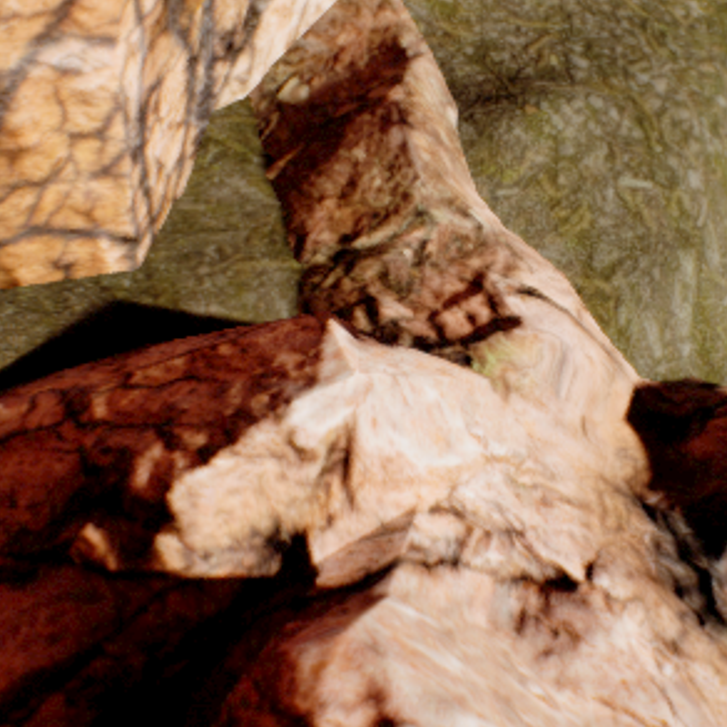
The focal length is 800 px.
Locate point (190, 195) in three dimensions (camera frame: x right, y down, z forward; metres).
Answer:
(-3.51, -3.62, 17.45)

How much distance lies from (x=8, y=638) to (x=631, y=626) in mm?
8103

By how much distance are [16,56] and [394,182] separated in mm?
7653

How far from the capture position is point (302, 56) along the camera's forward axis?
19813mm

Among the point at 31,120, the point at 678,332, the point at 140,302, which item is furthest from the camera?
the point at 678,332

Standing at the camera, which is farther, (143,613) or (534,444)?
(534,444)

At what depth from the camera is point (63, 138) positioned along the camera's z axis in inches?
516

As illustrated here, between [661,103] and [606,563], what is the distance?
15.1m

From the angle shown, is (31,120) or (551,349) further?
(551,349)

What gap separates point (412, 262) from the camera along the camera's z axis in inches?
640

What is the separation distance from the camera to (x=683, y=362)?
19.1 m

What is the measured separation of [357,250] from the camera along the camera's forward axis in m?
16.7

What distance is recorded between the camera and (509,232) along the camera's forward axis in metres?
18.4

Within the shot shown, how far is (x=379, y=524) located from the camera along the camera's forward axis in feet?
36.4

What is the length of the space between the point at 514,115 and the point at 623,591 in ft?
41.4

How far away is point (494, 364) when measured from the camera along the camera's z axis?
14628 mm

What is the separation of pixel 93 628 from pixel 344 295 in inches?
311

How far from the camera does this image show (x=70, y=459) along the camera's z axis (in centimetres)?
1130

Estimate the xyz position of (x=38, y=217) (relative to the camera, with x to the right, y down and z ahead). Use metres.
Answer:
(-5.12, -2.45, 13.93)

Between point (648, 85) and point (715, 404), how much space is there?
426 inches

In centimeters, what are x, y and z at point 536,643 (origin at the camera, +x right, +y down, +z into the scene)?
(242, 378, 1105)

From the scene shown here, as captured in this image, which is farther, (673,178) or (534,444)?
(673,178)

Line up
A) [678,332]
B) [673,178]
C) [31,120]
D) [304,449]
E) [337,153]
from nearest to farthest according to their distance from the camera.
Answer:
[304,449] → [31,120] → [337,153] → [678,332] → [673,178]
